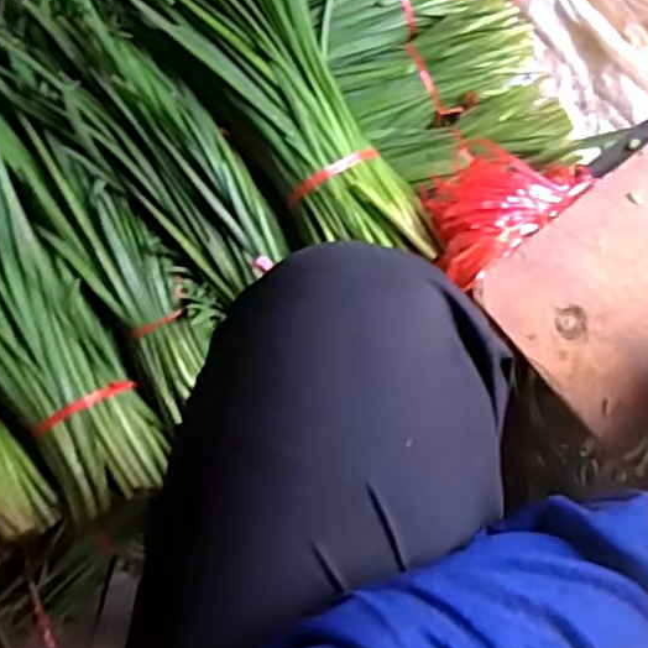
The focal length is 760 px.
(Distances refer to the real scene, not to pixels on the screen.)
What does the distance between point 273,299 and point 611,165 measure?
0.354m

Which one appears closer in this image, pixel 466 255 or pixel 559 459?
pixel 466 255

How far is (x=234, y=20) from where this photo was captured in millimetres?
616

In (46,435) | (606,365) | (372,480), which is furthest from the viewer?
(46,435)

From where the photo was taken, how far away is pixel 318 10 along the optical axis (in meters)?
0.690

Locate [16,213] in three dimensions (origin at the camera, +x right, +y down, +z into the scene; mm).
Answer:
(-245, -91, 623)

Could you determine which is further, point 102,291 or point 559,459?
point 559,459

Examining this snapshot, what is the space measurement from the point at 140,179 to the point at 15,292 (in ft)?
0.424

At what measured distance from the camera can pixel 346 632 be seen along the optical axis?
28.0 centimetres

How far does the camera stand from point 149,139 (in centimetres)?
61.5

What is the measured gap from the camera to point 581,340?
540 mm

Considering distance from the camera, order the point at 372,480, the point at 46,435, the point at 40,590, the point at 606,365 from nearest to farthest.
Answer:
the point at 372,480
the point at 606,365
the point at 46,435
the point at 40,590

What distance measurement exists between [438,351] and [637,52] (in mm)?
647

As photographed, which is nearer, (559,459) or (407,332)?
(407,332)

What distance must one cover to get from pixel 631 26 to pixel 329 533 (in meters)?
0.745

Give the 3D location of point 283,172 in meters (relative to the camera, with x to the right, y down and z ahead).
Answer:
(-0.032, -0.124, 0.612)

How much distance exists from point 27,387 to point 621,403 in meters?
0.435

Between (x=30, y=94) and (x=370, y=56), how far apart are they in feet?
1.000

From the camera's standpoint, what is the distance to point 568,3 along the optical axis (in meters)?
0.818

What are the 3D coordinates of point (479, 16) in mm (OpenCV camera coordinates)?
(144, -285, 673)

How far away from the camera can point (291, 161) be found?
60.6 cm

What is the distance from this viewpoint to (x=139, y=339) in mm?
637

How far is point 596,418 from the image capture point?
1.735ft
